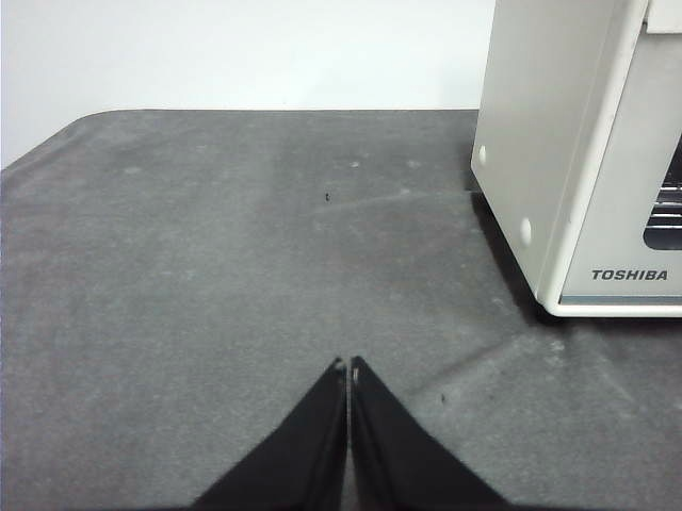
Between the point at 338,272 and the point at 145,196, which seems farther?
the point at 145,196

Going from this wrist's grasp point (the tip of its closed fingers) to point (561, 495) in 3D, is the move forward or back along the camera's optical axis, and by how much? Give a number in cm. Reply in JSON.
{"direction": "forward", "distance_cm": 9.1}

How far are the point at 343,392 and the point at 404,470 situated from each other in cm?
2.9

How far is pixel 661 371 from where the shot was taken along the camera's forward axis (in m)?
0.275

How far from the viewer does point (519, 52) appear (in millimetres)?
308

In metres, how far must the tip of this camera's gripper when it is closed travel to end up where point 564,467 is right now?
0.157

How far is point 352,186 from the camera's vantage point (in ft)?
1.561

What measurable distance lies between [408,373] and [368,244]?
0.454ft

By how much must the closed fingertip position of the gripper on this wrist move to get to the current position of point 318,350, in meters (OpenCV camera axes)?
(-0.019, 0.027, 0.165)

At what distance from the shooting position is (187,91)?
0.669 m

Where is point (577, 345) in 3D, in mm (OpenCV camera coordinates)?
(137, 54, 292)

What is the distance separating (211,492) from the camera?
6.9 centimetres

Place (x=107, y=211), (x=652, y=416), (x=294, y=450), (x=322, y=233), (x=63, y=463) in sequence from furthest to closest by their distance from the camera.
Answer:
(x=107, y=211)
(x=322, y=233)
(x=652, y=416)
(x=63, y=463)
(x=294, y=450)

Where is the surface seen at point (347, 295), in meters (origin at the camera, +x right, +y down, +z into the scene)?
(-0.001, 0.027, 0.333)

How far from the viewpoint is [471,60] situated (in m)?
0.647

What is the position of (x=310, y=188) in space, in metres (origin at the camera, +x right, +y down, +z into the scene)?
(-0.038, -0.066, 0.474)

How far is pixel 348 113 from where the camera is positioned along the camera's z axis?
674 mm

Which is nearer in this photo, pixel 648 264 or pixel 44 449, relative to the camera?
pixel 44 449

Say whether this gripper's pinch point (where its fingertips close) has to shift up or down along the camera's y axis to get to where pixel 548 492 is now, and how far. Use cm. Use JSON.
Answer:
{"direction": "down", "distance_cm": 7.5}

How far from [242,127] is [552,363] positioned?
484 millimetres

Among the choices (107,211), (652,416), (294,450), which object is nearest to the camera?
(294,450)

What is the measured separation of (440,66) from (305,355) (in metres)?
0.505

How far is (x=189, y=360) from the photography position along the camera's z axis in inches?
11.06

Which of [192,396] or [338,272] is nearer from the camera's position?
[192,396]

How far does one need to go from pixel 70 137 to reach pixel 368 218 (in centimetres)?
40.7

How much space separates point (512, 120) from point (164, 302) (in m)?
0.263

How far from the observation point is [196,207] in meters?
0.440
